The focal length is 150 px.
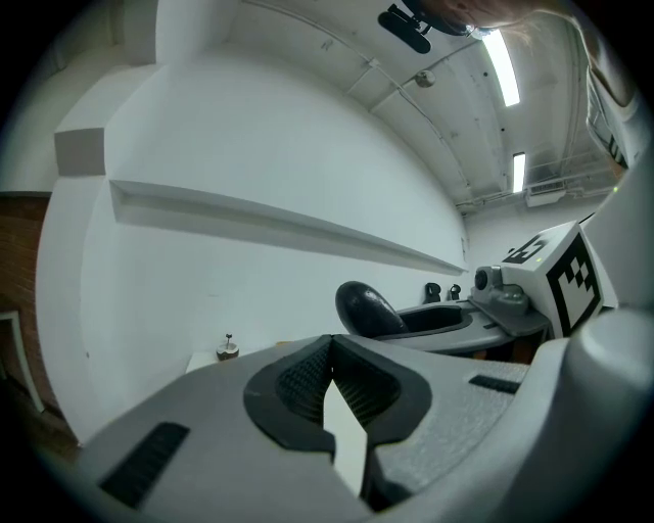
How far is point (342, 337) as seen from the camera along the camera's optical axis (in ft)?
0.33

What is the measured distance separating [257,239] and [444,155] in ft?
10.21

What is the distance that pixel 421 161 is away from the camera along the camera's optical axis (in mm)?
2146

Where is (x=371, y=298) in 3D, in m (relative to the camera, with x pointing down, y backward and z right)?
(0.031, -0.115, 0.033)

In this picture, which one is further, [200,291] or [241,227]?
[241,227]

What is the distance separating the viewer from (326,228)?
1.00m

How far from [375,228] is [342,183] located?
41.0cm

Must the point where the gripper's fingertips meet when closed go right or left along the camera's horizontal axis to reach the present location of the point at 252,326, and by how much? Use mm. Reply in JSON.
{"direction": "left", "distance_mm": 408}

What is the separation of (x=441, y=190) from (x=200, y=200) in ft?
12.21

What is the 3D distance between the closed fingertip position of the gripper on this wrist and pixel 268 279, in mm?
782

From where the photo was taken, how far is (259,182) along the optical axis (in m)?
0.69

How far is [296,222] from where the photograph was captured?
35.58 inches

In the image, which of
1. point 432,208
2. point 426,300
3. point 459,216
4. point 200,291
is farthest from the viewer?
point 459,216

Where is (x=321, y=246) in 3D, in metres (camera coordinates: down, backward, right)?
(-0.084, -1.024, -0.047)

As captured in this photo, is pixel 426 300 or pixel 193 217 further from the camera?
pixel 426 300

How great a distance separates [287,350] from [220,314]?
0.81 m

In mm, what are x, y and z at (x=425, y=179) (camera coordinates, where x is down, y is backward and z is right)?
(-1285, -2077, 1557)

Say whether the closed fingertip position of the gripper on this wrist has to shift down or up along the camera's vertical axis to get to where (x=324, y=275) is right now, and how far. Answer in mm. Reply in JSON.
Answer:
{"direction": "down", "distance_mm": 53}

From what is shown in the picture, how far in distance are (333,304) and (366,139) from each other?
156.6 cm

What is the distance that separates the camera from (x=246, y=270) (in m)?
0.76

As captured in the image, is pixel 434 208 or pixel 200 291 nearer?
pixel 200 291

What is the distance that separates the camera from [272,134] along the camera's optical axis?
749 mm

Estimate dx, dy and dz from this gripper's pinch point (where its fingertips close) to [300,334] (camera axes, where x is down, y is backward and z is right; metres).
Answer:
(0.403, -0.761, -0.174)

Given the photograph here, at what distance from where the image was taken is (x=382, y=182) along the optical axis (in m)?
1.30

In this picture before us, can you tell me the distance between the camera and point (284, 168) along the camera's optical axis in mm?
774

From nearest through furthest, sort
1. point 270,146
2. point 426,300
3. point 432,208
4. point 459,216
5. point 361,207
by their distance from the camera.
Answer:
point 270,146
point 361,207
point 426,300
point 432,208
point 459,216

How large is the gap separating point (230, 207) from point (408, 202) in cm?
165.8
